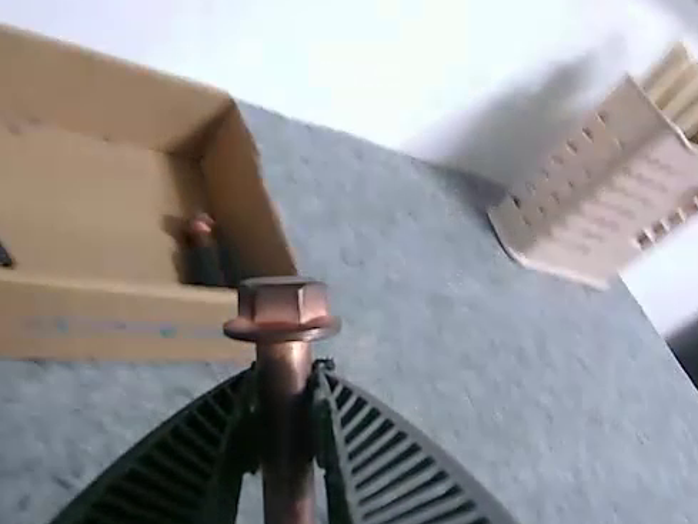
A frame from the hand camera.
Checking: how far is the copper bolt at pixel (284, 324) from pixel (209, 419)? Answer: 2.2 cm
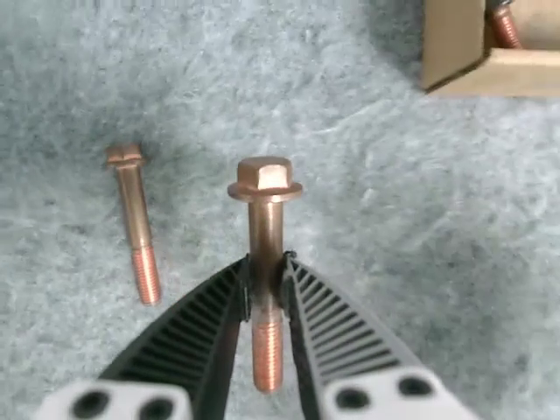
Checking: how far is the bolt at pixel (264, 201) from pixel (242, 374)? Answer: 12.0 cm
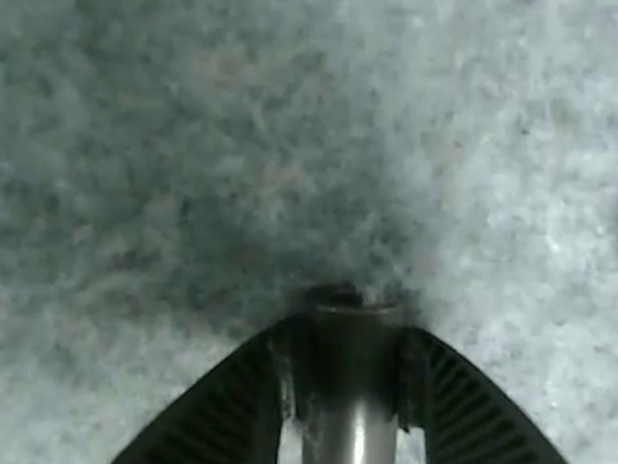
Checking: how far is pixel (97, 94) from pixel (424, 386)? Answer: 7.5 cm
